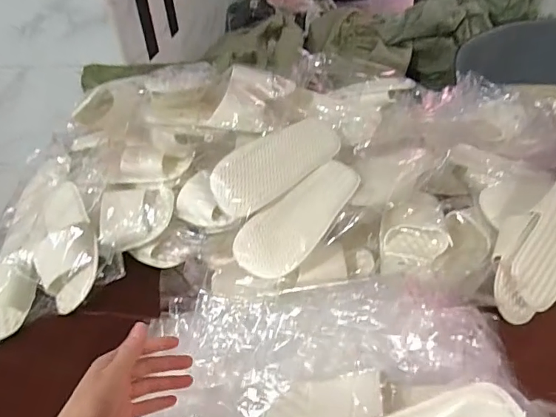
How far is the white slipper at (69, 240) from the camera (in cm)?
74.5
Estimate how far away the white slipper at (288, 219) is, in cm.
70.7
